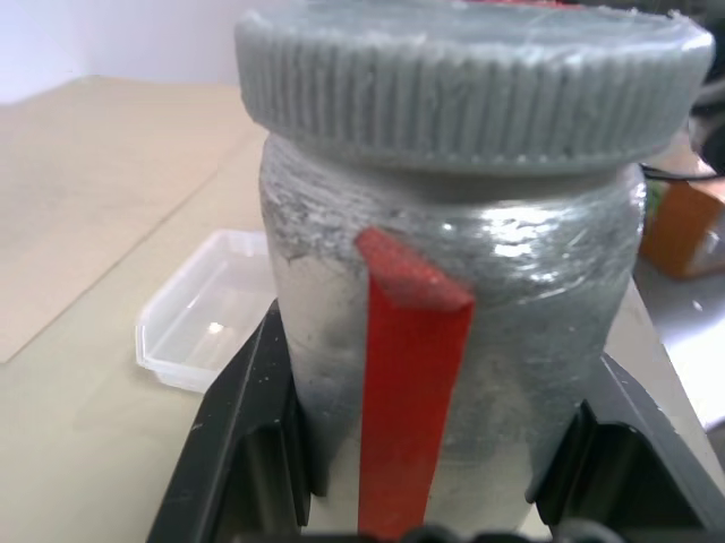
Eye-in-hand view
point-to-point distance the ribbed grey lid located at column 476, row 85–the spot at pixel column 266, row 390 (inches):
1.8
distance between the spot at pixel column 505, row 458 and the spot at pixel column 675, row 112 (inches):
1.9
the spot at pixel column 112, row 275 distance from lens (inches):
12.8
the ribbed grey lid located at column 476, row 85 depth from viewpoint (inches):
1.8
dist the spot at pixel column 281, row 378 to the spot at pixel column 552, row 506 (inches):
1.8
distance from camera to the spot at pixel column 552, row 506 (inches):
2.7
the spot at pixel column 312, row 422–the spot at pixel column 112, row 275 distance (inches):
12.4
